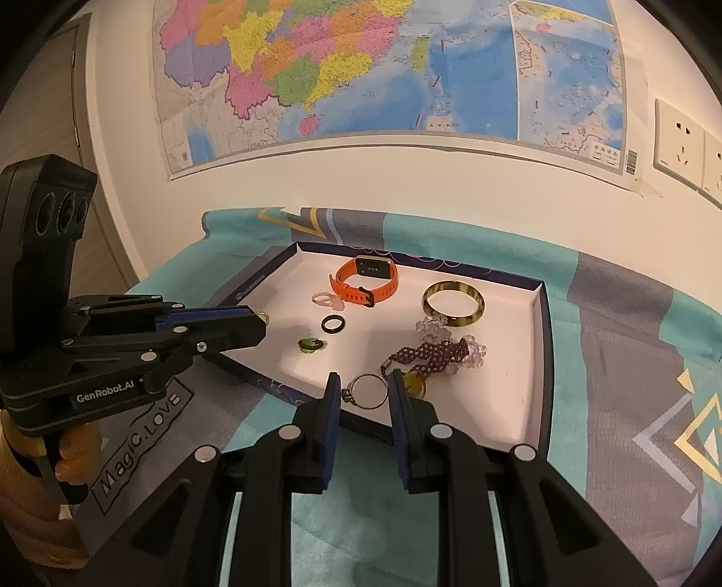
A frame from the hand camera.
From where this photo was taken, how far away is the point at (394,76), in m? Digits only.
0.236
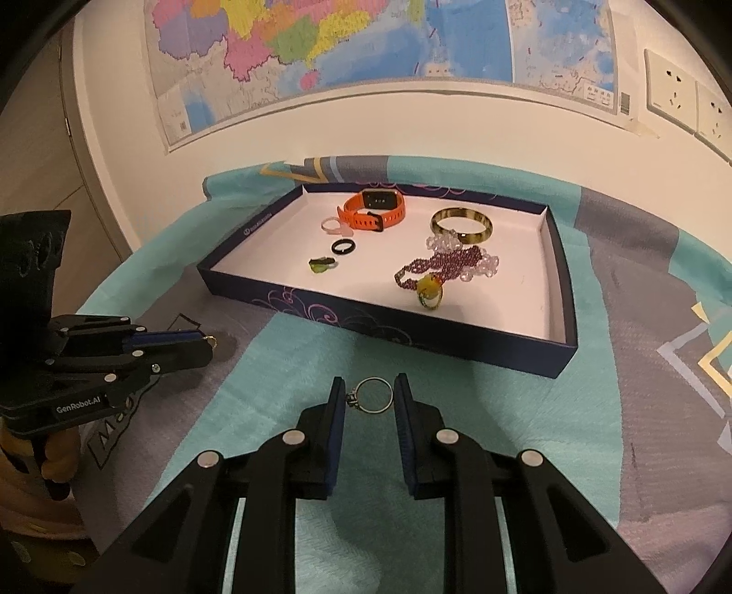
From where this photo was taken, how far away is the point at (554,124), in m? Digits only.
0.214
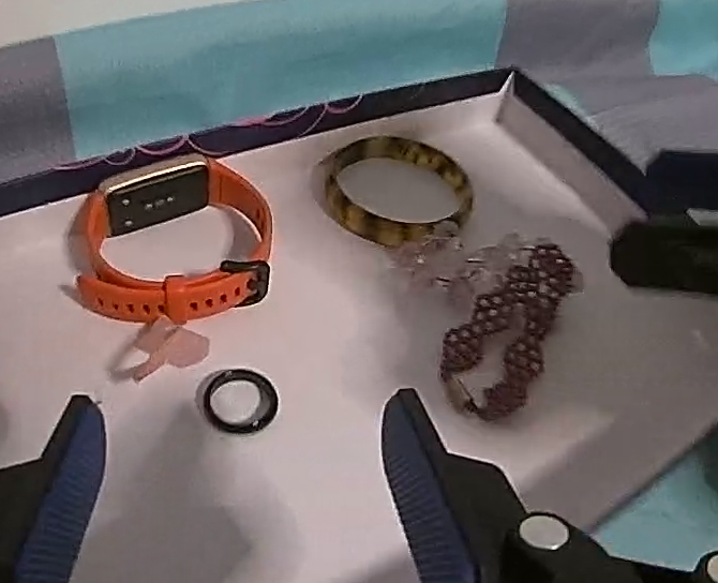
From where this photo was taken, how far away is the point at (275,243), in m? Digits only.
0.243
